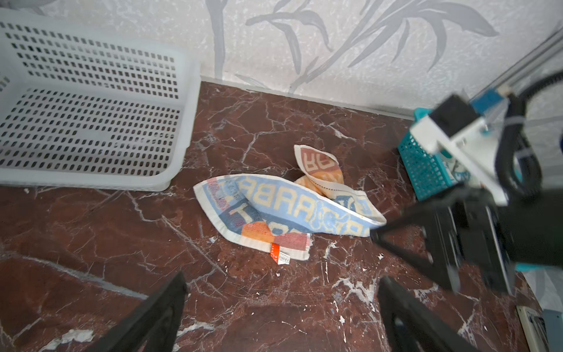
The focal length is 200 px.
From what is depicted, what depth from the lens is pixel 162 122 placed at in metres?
0.400

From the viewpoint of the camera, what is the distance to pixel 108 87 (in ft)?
1.272

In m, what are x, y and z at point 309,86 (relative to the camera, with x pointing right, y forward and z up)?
(0.085, 0.574, 0.242)

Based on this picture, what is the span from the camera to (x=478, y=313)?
404 millimetres

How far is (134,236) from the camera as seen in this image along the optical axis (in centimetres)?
30.7

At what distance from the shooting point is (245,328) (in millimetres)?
292

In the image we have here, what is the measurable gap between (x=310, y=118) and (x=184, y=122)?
33.0 centimetres

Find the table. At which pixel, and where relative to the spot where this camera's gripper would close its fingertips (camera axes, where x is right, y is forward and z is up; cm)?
(122,243), offset (-23.9, 20.4, -4.6)

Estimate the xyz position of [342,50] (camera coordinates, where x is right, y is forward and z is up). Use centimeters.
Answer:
(15.4, 49.5, 29.3)

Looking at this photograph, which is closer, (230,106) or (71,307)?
(71,307)

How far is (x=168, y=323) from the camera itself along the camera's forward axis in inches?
3.29

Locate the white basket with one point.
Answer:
(187, 100)

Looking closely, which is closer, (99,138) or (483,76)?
(99,138)

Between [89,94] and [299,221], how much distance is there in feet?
1.529

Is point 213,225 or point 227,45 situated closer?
point 213,225

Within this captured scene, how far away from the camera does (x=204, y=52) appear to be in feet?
1.559

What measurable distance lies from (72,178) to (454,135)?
396 mm

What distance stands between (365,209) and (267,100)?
0.346 m

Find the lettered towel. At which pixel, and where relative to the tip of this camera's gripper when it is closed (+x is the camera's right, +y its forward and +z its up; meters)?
(274, 207), offset (-0.010, 0.252, -0.002)

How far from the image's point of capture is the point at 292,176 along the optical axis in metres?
0.434
